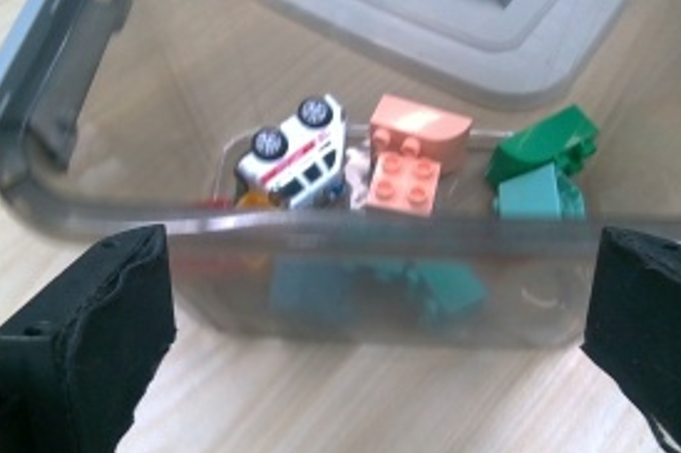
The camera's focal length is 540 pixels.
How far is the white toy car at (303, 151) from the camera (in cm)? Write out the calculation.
True span ≈ 4.4 cm
Endpoints: (252, 151), (344, 151)
Span in pixels = 344 − 252 = 92 px
Distance = focal length × true span / span in pixels = 540 × 4.4 / 92 = 25.8 cm
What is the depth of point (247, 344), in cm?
25.5
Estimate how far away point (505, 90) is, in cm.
31.5
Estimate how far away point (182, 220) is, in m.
0.138
